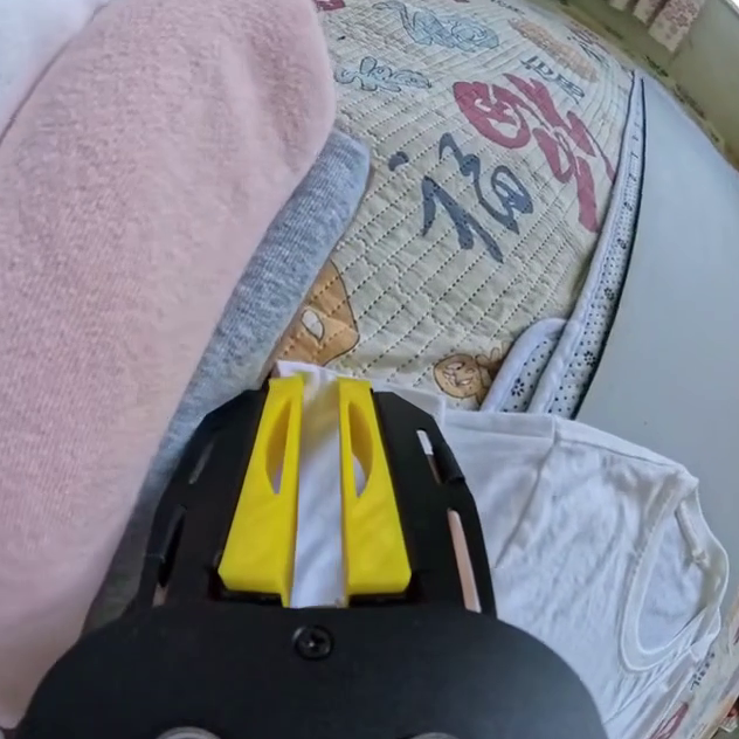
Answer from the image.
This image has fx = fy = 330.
the spot at pixel (536, 580) distance from the spot at pixel (248, 630) (cm): 18.8
range the spot at pixel (375, 316) to the spot at pixel (345, 185) (cm): 8.5
depth at the spot at pixel (175, 660) (cm): 3.3
